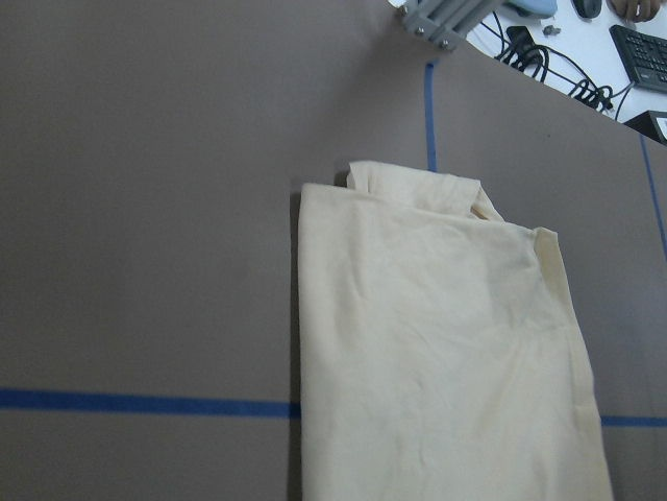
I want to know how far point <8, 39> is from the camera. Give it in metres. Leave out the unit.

0.292

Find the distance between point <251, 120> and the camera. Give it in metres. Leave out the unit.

0.366

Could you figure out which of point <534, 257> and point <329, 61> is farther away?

point <534, 257>

